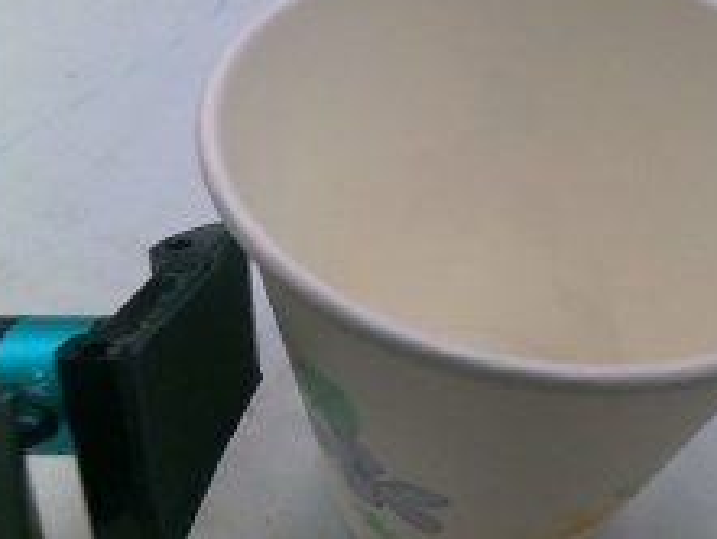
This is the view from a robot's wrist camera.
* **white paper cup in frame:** Yes
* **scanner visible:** No
